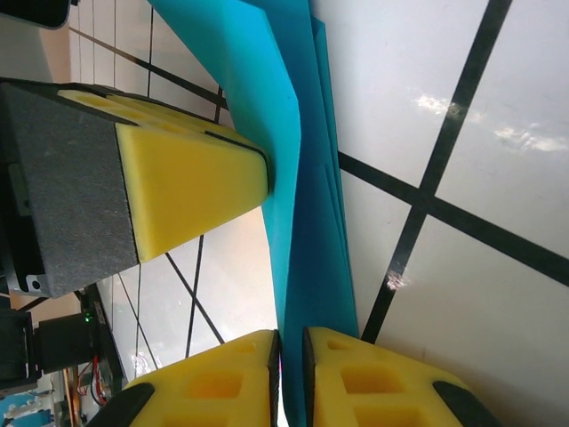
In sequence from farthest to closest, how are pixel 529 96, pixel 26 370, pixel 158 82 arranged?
pixel 26 370 → pixel 158 82 → pixel 529 96

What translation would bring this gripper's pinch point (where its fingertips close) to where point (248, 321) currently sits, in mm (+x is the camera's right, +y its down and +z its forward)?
(-16, 7, 46)

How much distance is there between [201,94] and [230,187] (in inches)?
3.12

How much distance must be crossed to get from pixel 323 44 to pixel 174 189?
0.175ft

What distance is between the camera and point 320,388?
61 millimetres

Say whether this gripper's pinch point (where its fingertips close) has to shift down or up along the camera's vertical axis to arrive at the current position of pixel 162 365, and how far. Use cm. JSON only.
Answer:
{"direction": "down", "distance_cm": 6.9}

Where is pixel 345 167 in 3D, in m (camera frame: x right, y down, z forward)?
(0.016, -0.013, 0.090)

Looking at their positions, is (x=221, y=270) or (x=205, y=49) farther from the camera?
(x=221, y=270)

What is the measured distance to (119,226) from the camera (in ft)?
0.292

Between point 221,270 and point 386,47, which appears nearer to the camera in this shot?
point 386,47

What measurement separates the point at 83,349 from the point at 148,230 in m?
0.416

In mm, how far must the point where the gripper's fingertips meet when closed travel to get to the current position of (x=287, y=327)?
6

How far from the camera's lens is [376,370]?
7.0cm

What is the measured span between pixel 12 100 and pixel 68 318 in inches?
16.76

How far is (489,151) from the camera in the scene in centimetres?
6.2

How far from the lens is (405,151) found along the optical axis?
76 millimetres

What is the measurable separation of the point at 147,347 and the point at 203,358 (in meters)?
0.235

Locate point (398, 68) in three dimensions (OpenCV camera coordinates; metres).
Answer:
(0.025, -0.032, 0.075)

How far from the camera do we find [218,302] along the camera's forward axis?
0.160 meters

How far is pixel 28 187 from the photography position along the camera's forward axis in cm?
9.2

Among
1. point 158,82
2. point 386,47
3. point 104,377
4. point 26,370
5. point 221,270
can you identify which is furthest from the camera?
point 104,377

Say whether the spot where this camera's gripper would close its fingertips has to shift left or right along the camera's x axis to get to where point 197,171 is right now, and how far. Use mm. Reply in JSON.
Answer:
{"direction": "left", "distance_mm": 24}

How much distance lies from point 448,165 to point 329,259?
37 millimetres

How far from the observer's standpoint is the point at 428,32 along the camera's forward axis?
6.9cm

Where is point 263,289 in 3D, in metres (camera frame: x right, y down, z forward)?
(-0.007, 0.026, 0.127)

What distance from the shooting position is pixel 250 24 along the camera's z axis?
89 millimetres
